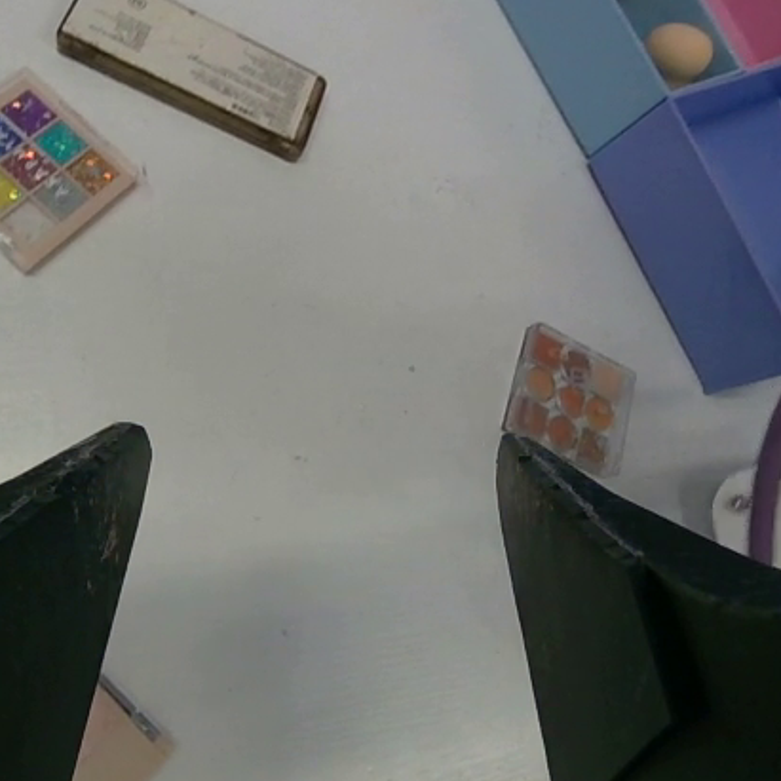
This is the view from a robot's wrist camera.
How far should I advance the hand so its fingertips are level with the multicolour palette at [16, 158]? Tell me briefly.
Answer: 197 mm ahead.
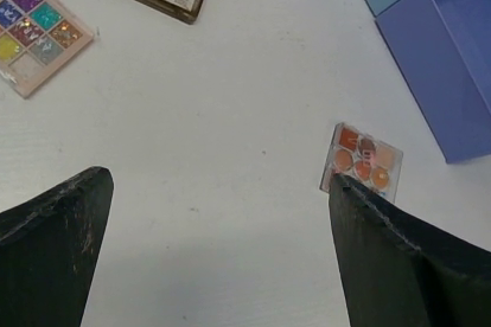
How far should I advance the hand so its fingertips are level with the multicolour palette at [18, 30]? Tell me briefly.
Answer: 185 mm ahead.
